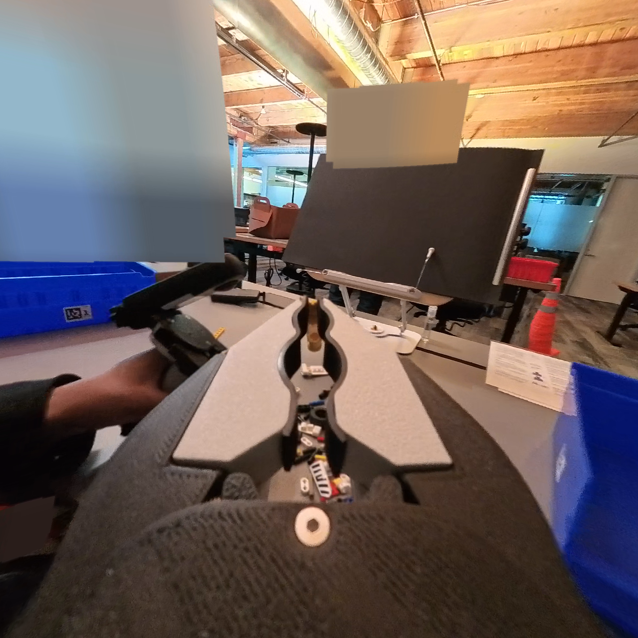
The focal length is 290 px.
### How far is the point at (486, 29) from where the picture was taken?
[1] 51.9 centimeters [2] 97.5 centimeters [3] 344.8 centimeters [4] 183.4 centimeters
[3] 344.8 centimeters

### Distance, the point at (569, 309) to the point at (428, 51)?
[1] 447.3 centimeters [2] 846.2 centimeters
[1] 447.3 centimeters

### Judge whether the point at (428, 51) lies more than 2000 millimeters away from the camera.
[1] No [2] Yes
[2] Yes

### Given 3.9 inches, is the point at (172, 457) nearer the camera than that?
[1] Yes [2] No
[1] Yes

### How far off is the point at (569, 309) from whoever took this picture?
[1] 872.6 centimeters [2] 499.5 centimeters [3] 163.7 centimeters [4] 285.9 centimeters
[2] 499.5 centimeters

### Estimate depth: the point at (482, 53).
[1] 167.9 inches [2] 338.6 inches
[1] 167.9 inches

